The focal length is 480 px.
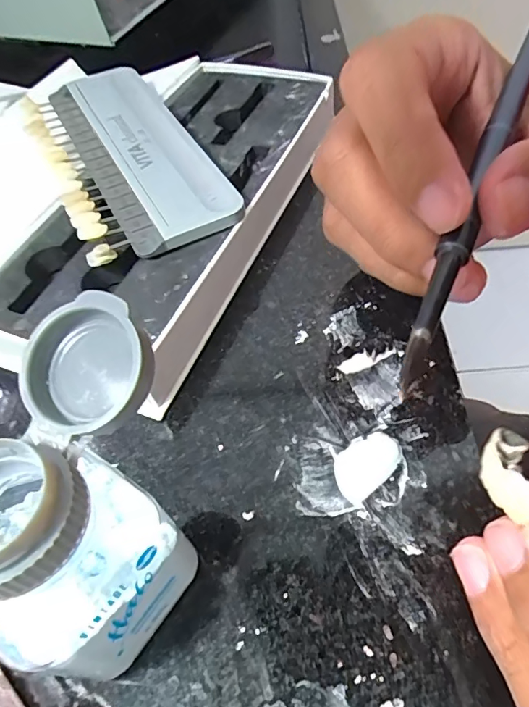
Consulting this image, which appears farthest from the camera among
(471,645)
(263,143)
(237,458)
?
(263,143)

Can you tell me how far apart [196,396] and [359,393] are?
0.199 feet

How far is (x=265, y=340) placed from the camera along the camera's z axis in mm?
192

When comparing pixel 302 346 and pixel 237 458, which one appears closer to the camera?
pixel 237 458

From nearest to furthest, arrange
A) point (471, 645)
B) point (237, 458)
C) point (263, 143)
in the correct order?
point (471, 645) → point (237, 458) → point (263, 143)

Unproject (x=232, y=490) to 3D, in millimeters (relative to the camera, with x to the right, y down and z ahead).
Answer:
(-10, 46, 156)

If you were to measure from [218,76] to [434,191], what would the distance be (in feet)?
0.730

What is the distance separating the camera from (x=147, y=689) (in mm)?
124

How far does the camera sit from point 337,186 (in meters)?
0.136

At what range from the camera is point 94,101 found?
0.256 meters

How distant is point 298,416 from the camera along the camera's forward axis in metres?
0.170

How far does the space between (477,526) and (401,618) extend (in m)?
0.036

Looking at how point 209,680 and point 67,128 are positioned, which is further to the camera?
point 67,128

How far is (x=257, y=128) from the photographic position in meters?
0.246

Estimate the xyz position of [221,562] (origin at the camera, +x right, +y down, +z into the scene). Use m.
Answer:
(-0.013, 0.064, 0.142)

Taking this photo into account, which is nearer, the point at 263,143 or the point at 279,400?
the point at 279,400

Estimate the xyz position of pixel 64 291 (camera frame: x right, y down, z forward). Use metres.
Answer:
(-0.077, -0.024, 0.188)

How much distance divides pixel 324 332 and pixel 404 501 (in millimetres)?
74

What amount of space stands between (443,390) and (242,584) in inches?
3.80

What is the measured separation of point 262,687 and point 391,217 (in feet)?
0.424

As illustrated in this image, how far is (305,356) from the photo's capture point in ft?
0.609

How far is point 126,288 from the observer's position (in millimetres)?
185

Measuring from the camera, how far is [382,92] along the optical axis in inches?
4.62
